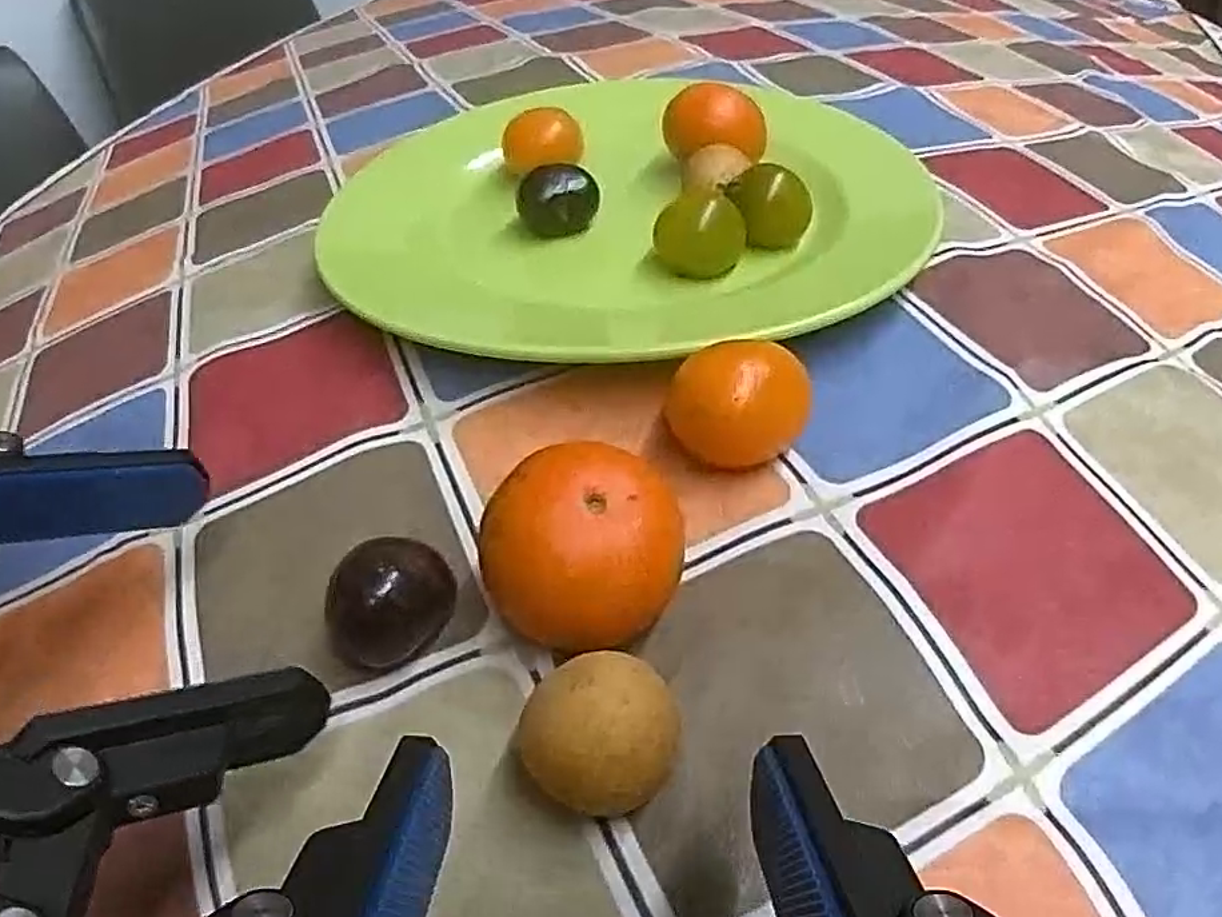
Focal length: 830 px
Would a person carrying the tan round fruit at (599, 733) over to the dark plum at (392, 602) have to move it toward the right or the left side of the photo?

Left.

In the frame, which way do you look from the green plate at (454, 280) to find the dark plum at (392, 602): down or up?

Down.

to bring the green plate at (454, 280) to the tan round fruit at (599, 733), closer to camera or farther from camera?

Closer.

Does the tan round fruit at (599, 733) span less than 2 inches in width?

Yep.

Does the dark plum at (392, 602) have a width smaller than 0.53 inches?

Nope.

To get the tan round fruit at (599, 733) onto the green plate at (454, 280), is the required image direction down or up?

Up.

